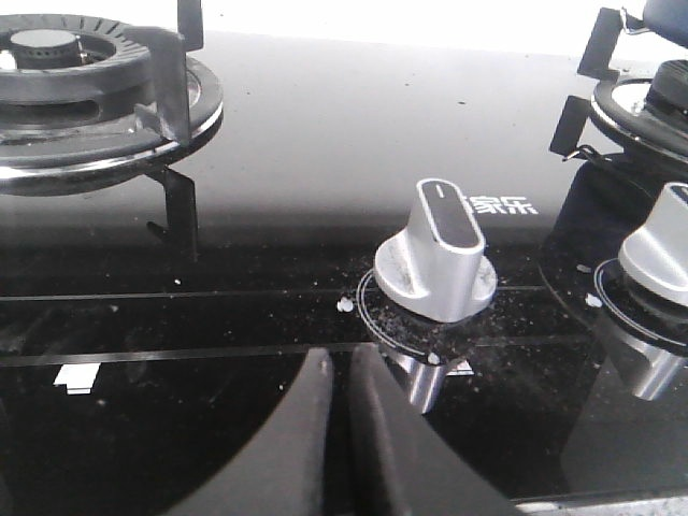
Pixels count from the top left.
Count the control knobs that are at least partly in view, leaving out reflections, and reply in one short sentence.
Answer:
There are two control knobs in view.
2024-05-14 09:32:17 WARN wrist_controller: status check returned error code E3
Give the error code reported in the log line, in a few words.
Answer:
Error code E3
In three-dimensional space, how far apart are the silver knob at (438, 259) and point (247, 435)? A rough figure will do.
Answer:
roughly 8 centimetres
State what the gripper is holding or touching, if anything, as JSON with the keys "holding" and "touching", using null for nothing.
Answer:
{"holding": null, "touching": null}
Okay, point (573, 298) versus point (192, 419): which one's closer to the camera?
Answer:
That's point (192, 419).
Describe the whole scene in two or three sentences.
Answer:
A glossy black gas stove fills the view, with part of a burner at the upper left and another at the upper right. Silver control knobs sit on the right side of the shiny surface, which reflects its surroundings. A dark, blurry shape rises from the bottom edge near the middle.
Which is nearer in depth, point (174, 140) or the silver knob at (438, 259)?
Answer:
The silver knob at (438, 259).
